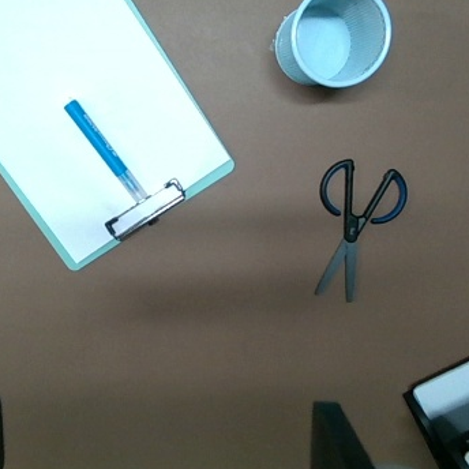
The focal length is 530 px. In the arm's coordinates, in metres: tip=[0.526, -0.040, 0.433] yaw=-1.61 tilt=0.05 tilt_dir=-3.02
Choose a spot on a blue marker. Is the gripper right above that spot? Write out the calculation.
Blue marker: pixel (77, 112)
Spot straight below the gripper: (180, 211)
Offset right in the image: about -0.107 m
Offset up in the image: about 0.109 m
Image right, in the arm's axes = (cos(yaw), sin(yaw)) = (cos(-1.61), sin(-1.61)) = (-0.039, -0.999)
Image up, in the arm's axes = (-sin(yaw), cos(yaw)) = (0.999, -0.039)
Move = offset right * image right + offset up * image up = -0.107 * (-0.039, -0.999) + 0.109 * (0.999, -0.039) = (0.113, 0.103) m
Target = tip + move = (0.526, -0.040) + (0.113, 0.103) = (0.639, 0.063) m
Length of the move = sqrt(0.113^2 + 0.103^2) = 0.153 m
Lined up (within 0.02 m)? 0.153 >= 0.02, so no
